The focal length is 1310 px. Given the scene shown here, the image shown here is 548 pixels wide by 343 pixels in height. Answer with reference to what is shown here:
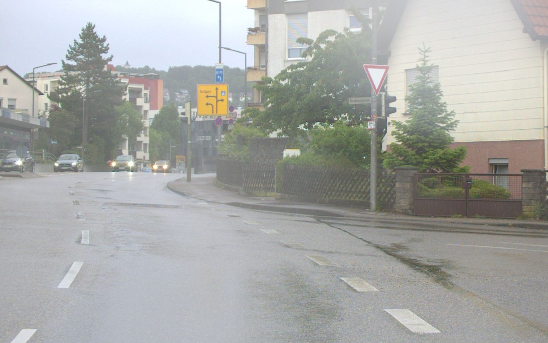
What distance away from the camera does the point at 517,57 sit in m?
33.9

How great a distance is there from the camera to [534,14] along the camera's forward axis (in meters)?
32.5

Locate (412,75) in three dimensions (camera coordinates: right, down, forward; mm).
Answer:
(4043, -2787, 38247)

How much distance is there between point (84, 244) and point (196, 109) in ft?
142

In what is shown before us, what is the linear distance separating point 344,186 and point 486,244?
1200 cm

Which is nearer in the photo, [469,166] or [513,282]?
[513,282]

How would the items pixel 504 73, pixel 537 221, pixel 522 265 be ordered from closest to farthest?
pixel 522 265
pixel 537 221
pixel 504 73

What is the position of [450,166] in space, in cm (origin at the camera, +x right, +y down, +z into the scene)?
(427, -12, 3181)

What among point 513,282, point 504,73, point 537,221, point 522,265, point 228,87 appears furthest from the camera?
point 228,87

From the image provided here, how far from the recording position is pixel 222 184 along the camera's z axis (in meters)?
45.0

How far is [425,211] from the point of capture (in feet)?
102

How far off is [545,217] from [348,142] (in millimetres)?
8765

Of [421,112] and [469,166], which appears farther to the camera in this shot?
[421,112]

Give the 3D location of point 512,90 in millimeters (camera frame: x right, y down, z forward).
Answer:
(6193, -2075, 34051)

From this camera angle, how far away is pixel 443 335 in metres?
11.0

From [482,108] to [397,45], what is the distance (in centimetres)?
455

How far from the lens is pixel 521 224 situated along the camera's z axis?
27.0m

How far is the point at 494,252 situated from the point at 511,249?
73 cm

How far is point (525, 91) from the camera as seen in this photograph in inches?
1320

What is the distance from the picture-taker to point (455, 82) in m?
36.3

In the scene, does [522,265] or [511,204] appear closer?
[522,265]

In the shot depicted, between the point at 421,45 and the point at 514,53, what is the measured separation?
4449 millimetres

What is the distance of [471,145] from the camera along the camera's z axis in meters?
35.6
